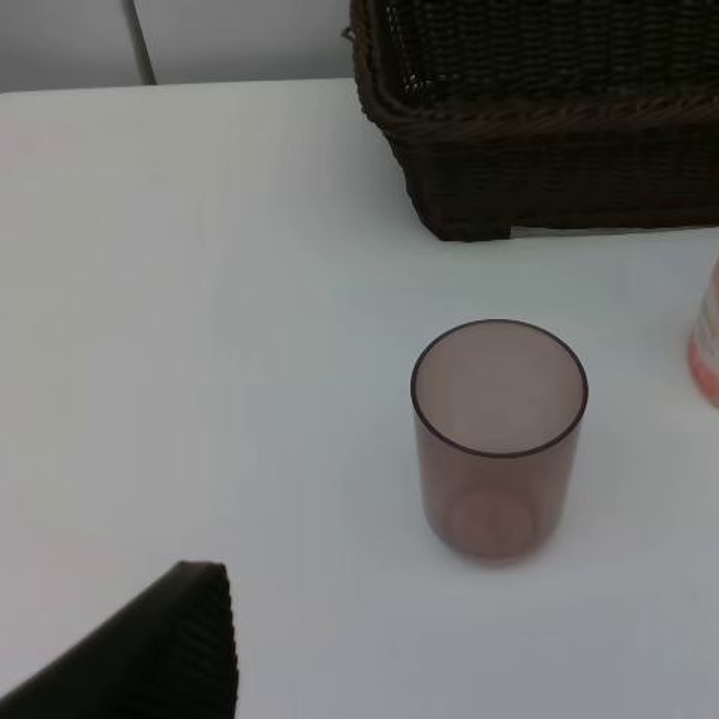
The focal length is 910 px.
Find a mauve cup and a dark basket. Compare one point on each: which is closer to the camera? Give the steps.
Mauve cup: pixel (501, 388), depth ≈ 40.0 cm
Dark basket: pixel (526, 113), depth ≈ 46.8 cm
Comparison: 40.0 < 46.8
Answer: mauve cup
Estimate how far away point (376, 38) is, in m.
0.528
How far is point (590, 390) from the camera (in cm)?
48.0
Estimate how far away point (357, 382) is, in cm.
47.9
